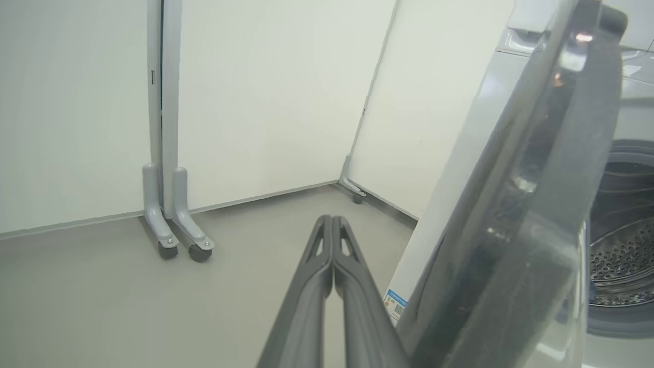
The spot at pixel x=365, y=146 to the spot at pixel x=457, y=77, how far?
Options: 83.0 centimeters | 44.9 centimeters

44.9 centimeters

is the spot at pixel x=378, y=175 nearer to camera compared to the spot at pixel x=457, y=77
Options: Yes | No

No

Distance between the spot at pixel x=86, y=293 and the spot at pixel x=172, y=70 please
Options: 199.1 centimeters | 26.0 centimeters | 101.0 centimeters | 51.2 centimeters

51.2 centimeters

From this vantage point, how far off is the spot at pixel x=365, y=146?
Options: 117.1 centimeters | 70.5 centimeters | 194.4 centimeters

117.1 centimeters

